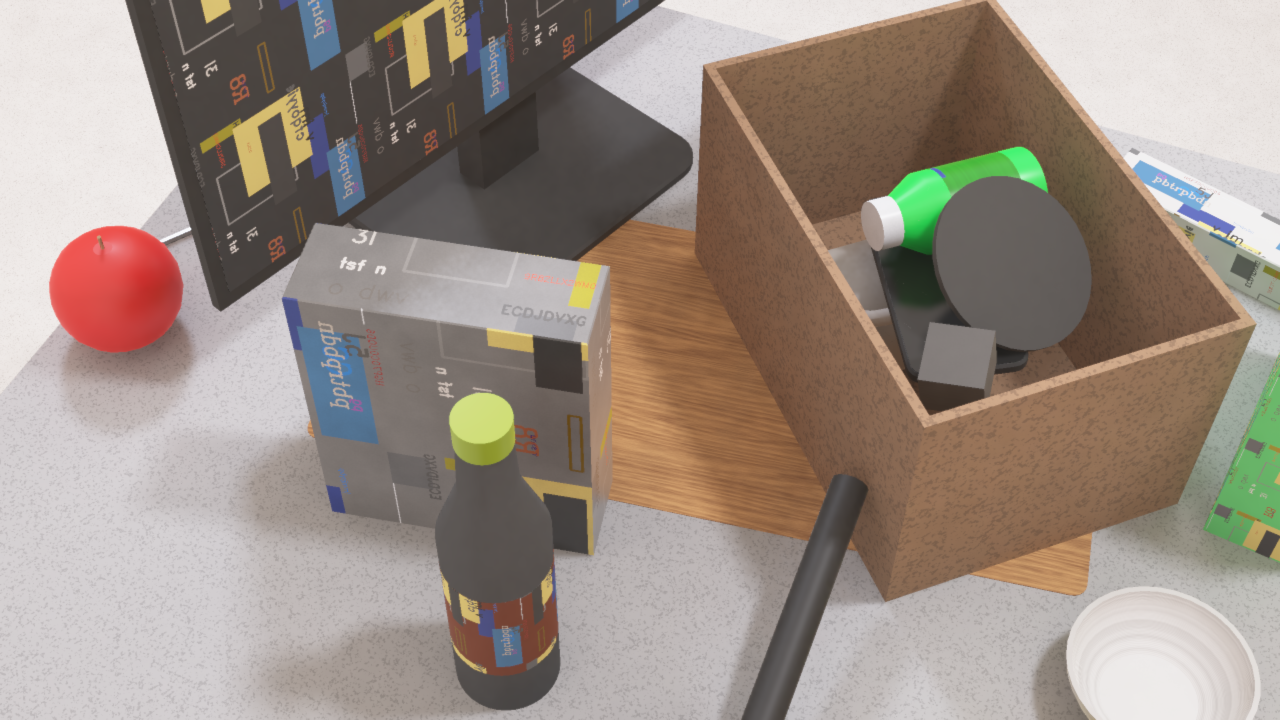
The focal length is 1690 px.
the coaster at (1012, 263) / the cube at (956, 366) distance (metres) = 0.089
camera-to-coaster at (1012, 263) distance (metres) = 0.972
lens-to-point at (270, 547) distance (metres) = 1.019
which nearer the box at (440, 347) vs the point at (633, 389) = box at (440, 347)
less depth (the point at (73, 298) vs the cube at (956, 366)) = cube at (956, 366)
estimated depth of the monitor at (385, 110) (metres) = 1.049
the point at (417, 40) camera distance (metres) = 1.036
